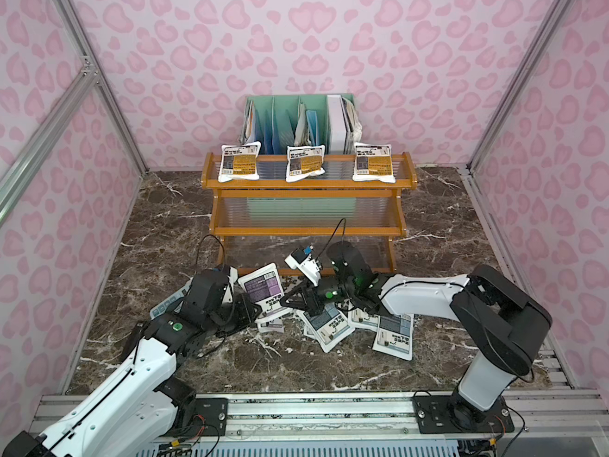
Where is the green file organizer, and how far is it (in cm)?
(333, 122), 97.6 cm
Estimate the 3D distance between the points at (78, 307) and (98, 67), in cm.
65.7
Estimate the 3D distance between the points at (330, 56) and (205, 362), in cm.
86.3
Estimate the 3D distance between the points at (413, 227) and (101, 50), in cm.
103.3
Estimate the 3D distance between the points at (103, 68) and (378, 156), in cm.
79.9
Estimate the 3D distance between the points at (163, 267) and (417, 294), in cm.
70.8
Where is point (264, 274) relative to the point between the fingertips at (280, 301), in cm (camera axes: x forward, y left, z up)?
2.7, 3.9, 5.7
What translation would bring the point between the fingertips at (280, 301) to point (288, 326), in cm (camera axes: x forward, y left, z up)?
6.2, -1.8, -8.3
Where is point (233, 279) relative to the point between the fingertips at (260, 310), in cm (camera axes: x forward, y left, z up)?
-3.6, 5.7, 8.1
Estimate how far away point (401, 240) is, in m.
1.042
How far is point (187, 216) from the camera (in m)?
1.110
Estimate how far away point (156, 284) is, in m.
0.961
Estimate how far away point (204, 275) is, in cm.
64.8
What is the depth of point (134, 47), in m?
0.941
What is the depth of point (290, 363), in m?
0.828
